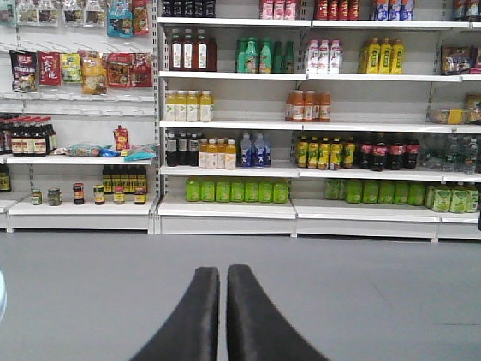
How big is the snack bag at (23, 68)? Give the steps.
Physical span ≈ 25.4 cm
Opposite edges: (23, 51), (23, 91)
Apparent span = 91 - 51 = 40 px
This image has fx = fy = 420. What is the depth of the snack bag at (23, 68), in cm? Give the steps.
Depth = focal length × physical span / apparent span = 420 × 25.4 / 40 = 266.7 cm
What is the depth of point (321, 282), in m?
2.159
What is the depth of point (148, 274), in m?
2.220
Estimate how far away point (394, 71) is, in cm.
260.2
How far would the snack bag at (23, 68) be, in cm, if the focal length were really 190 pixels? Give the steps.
Depth = focal length × physical span / apparent span = 190 × 25.4 / 40 = 120.7 cm
